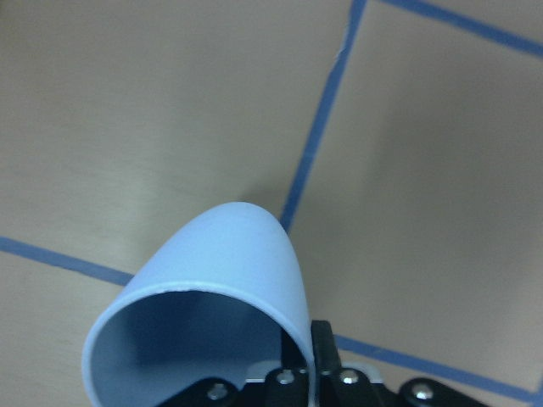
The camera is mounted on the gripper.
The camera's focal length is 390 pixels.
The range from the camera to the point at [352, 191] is 11.0 in.
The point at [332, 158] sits 10.8 in from the camera.
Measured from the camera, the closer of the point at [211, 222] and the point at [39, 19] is the point at [211, 222].
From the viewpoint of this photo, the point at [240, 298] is 4.7 in away.
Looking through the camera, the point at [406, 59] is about 10.7 in away.
